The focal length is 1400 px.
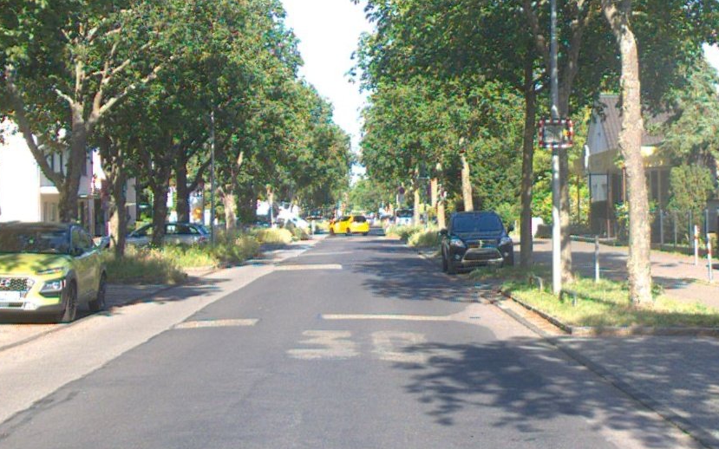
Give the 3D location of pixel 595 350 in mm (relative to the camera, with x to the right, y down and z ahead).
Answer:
(2742, 1397, 16175)

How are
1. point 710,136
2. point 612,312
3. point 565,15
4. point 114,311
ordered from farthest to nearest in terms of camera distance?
point 710,136 > point 565,15 > point 114,311 > point 612,312

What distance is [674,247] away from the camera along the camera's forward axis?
42335mm

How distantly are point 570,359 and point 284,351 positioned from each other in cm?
322

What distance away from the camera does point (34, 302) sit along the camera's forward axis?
22385mm

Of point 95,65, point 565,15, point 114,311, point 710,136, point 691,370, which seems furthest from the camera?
point 710,136

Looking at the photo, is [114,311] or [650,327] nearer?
[650,327]

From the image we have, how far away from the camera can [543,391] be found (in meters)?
12.5

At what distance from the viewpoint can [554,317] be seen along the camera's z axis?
20288 millimetres

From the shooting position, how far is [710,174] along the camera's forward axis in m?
52.0

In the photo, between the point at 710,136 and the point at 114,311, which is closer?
the point at 114,311

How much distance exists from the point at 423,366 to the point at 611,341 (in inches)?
135

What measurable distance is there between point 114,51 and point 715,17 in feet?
55.8

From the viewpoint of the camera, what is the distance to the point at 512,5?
97.7 ft

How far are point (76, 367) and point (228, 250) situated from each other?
37.8 meters

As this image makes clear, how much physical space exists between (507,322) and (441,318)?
137 centimetres

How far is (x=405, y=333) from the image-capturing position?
60.7ft

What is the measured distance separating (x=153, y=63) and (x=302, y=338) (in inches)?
895

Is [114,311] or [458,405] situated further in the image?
[114,311]

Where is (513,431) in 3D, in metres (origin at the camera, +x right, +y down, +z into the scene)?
(1.13, 1.45, 10.27)

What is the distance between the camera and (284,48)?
59.5m

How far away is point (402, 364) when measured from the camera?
14694 millimetres

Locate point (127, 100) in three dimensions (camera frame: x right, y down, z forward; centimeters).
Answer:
(-686, -349, 4185)
